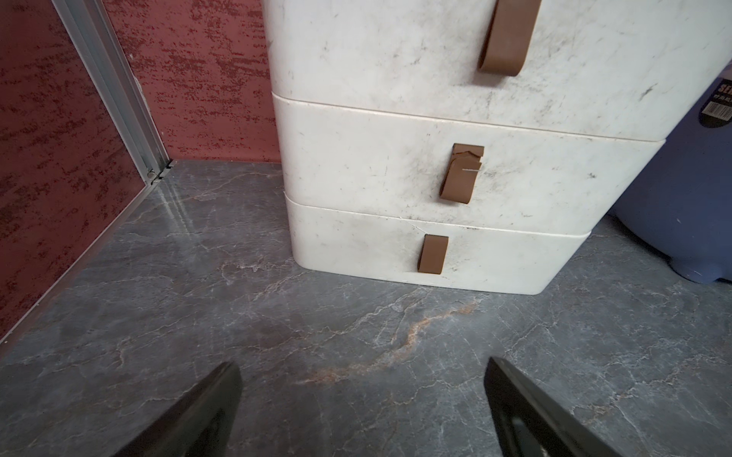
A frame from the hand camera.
Project the fingertip-to-white drawer box at (362, 160) vector onto the approach axis: how long is it? Use m. Tell me briefly.
Around 0.122 metres to go.

lateral offset of the white drawer box at (362, 160) from the gripper fingers? Use m. Tell me briefly.
Looks like 0.001 metres to the left.

In the wrist camera, up or down from the end effector centerline, how far is the white drawer box at (362, 160)? Use m. Tell me briefly.
Go 0.044 metres up.

